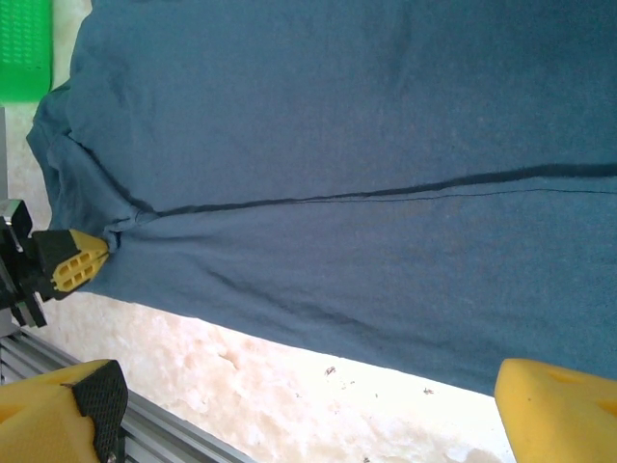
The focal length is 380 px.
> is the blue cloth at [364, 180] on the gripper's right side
Yes.
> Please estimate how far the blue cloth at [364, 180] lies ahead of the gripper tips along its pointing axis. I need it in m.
0.180 m.
